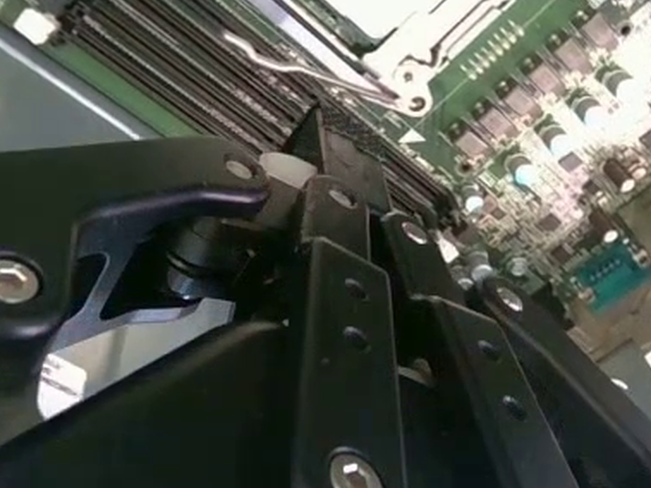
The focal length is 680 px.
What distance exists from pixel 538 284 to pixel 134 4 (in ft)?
0.616

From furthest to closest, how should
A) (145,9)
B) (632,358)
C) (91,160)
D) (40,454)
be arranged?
1. (632,358)
2. (145,9)
3. (91,160)
4. (40,454)

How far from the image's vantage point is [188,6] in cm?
19.4

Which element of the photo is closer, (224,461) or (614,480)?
(224,461)

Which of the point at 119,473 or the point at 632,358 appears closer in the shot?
the point at 119,473

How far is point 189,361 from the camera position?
0.263 ft

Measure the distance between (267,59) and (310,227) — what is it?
0.365ft

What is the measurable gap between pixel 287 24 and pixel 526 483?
158 mm

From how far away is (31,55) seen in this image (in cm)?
19.5

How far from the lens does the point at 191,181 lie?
0.343ft

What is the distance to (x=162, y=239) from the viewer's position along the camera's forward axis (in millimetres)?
109

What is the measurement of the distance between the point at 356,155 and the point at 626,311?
16.2 centimetres

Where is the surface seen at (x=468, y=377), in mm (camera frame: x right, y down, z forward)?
(18, 17, 92)

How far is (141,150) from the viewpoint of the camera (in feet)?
0.344

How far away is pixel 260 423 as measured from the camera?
77 millimetres

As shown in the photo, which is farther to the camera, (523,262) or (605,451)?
(523,262)

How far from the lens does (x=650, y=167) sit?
0.250m

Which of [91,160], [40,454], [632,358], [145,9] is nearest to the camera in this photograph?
[40,454]

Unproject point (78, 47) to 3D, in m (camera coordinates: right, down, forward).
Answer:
(-0.075, -0.059, 0.197)

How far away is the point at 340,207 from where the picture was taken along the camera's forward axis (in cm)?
12.4

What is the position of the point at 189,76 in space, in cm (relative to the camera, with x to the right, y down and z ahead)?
(-4.2, -5.2, 20.7)

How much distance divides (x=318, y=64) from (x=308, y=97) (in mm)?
11

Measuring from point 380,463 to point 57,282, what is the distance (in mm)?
40
